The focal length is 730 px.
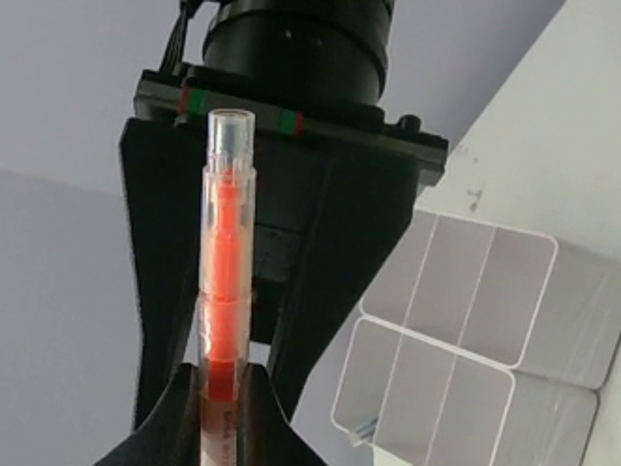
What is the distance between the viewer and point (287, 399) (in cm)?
15.9

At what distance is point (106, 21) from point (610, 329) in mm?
580

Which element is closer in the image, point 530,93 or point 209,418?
point 209,418

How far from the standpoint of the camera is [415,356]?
0.575 meters

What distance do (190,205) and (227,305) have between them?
0.135ft

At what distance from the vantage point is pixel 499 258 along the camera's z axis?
538 mm

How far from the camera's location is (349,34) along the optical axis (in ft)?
0.722

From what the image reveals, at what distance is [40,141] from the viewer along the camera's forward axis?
913mm

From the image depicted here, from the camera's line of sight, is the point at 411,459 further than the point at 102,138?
No

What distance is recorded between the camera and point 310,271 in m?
0.165

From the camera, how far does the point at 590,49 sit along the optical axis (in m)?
0.651

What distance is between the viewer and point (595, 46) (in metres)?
0.644

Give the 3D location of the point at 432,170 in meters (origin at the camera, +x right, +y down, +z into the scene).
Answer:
(0.031, -0.016, 0.191)

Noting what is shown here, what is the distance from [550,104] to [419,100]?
19.1 centimetres

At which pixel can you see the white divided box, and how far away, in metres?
[479, 367], 0.540 metres

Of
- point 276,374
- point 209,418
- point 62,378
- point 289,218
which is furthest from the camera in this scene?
point 62,378

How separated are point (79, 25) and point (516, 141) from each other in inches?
18.46

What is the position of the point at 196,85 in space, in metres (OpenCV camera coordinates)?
(-0.029, -0.036, 0.184)
